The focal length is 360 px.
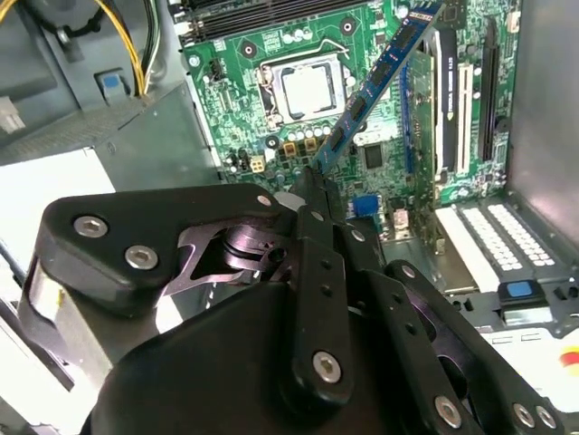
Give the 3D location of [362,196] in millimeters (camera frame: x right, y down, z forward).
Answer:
(68, -18, 331)

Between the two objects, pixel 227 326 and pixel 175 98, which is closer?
pixel 227 326

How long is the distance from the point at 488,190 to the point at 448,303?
24.8cm

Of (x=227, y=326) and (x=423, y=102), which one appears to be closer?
(x=227, y=326)

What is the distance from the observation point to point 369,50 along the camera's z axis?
266mm

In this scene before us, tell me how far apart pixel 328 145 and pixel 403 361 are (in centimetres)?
12.1

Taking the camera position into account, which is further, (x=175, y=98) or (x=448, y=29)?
(x=175, y=98)

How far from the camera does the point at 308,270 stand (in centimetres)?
8.8

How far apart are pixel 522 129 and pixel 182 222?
0.938 ft

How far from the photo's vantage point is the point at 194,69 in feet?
0.915

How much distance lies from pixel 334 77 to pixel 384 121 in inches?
2.21

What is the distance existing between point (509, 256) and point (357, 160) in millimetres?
138

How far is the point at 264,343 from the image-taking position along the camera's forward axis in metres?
0.072

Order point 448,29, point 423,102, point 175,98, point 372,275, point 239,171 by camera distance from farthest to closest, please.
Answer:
point 239,171, point 175,98, point 423,102, point 448,29, point 372,275

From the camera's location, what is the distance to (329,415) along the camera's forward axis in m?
0.061

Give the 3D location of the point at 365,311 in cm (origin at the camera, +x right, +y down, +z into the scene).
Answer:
(2.1, 2.5, 9.5)

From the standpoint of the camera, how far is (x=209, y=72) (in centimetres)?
27.9

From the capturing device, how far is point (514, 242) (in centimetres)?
26.9

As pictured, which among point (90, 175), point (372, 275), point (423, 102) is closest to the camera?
point (372, 275)

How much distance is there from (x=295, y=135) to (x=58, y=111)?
192mm

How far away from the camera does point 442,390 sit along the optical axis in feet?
0.230

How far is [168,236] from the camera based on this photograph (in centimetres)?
8.1

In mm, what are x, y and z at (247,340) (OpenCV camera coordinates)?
(-8, 25, 70)
